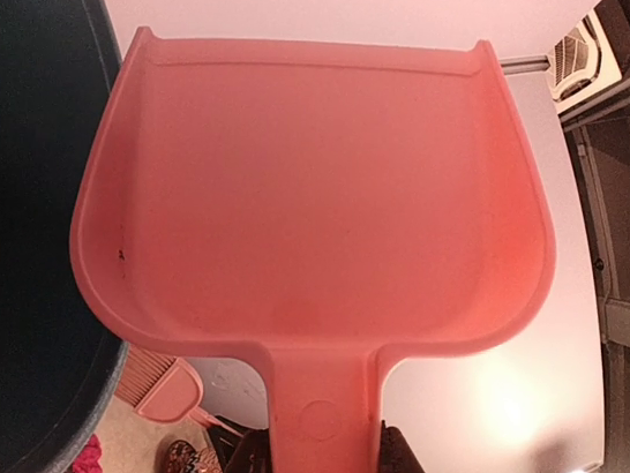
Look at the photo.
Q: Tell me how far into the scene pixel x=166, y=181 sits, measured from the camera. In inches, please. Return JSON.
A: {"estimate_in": 5}
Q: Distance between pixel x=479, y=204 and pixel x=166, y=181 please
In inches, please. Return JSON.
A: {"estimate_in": 4}
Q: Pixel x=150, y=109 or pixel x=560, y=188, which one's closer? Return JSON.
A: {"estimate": "pixel x=150, y=109"}
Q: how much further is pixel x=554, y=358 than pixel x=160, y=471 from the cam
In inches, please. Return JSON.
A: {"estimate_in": 9}
